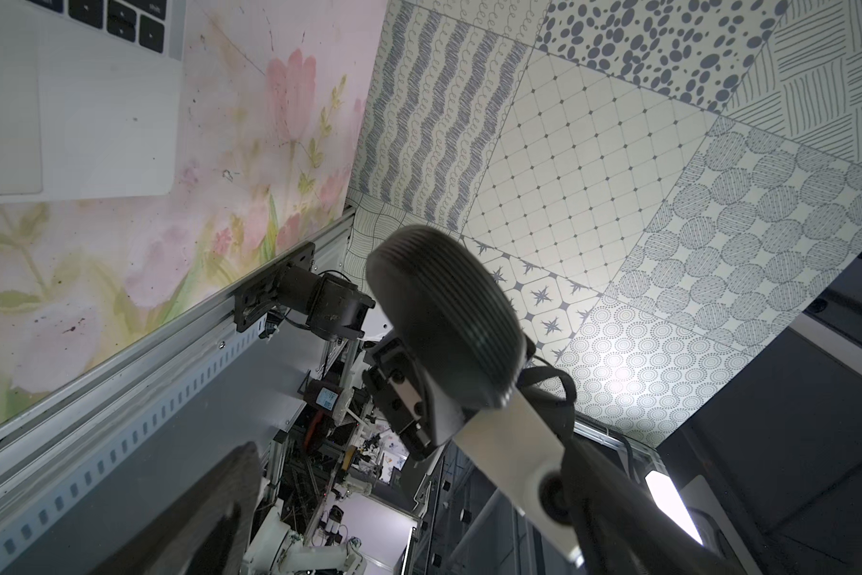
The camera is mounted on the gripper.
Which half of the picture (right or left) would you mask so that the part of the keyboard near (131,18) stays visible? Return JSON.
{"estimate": "right"}
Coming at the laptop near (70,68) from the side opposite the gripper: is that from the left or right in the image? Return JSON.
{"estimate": "left"}
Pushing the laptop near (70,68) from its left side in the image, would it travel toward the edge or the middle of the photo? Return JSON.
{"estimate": "the middle"}
